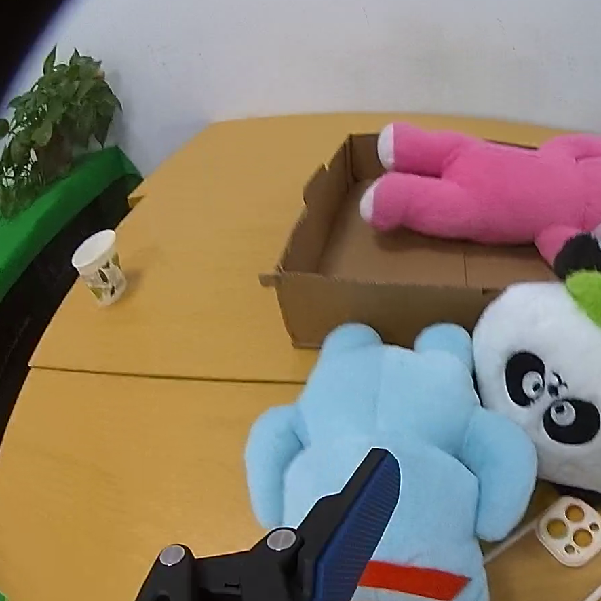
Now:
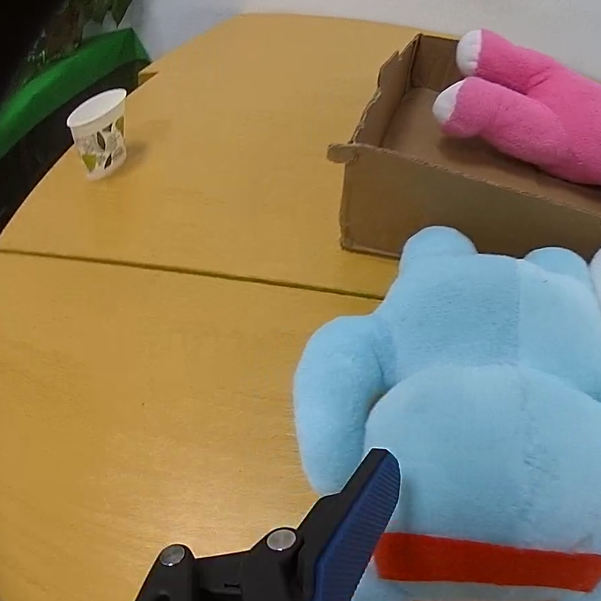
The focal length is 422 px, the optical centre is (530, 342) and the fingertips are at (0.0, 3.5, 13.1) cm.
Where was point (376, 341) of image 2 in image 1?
[294, 423]
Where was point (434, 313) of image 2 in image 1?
[327, 399]
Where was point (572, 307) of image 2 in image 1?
[430, 380]
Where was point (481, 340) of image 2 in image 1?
[355, 416]
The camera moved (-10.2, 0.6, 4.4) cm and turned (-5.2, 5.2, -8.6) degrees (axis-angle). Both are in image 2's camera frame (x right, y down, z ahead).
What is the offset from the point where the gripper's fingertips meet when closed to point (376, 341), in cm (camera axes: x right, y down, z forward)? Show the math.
Match in image 1: (294, 423)
Lens distortion: too large to triangulate
Depth by eye ~ 16.3 cm
Right of the camera ~ -6.3 cm
Down from the camera ~ 0.0 cm
Offset = (right, down, depth) - fingertips = (-6.3, 0.0, 16.3) - (0.0, 3.5, 13.1) = (-6.3, -3.5, 3.2) cm
Is that point where the fingertips would close? no
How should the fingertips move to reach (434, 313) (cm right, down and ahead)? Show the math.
Match in image 1: (327, 399)
Lens distortion: too large to triangulate
Depth by eye ~ 17.0 cm
Right of the camera = (x - centre x) * depth / focal length = (434 - 530) * 17.0 / 422 = -3.9 cm
Down from the camera = (y - centre y) * depth / focal length = (313 - 342) * 17.0 / 422 = -1.2 cm
Offset = (right, down, depth) - fingertips = (-3.9, -1.2, 17.0) - (0.0, 3.5, 13.1) = (-3.9, -4.7, 3.9) cm
Is that point where the fingertips would close? no
